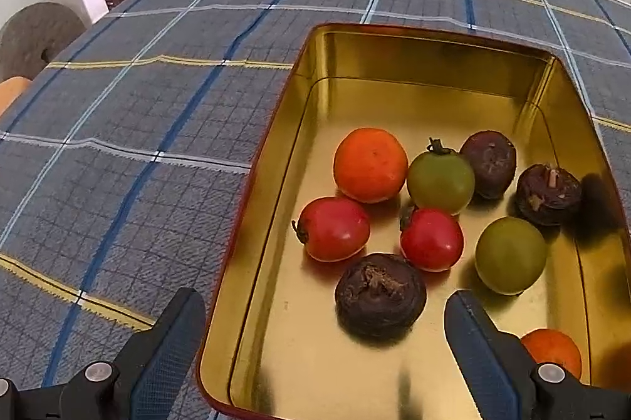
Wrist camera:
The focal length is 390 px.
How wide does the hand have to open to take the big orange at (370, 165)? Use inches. ~1.6 inches
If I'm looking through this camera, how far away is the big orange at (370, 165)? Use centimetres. ~19.2 centimetres
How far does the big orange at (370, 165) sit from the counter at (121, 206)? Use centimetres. ~15.8 centimetres
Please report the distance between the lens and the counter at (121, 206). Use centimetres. ~22.3 centimetres
